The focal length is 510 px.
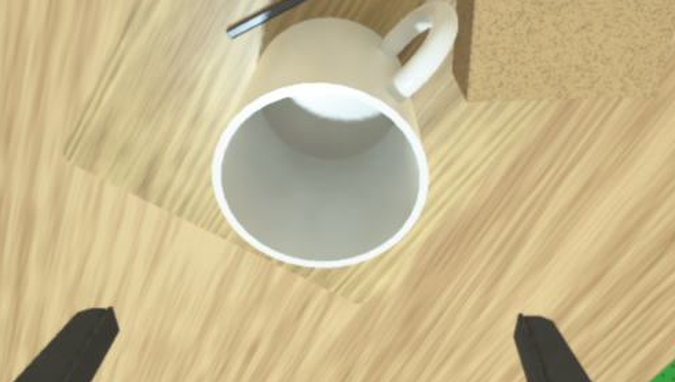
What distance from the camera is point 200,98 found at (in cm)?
27.8

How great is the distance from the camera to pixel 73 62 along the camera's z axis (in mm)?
270

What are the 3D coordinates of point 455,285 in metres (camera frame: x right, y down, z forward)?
(0.081, 0.064, 0.346)

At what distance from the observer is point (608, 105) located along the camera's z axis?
272mm

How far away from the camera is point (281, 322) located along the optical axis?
14.50 inches

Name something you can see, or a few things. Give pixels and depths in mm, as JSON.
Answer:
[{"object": "mug", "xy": [330, 146], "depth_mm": 287}]

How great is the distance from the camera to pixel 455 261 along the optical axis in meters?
0.335

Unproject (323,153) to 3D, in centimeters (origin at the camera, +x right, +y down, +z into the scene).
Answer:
(-0.7, -2.1, 28.9)

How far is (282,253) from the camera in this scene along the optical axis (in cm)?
21.6

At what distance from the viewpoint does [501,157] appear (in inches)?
11.48

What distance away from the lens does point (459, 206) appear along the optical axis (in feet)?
1.022
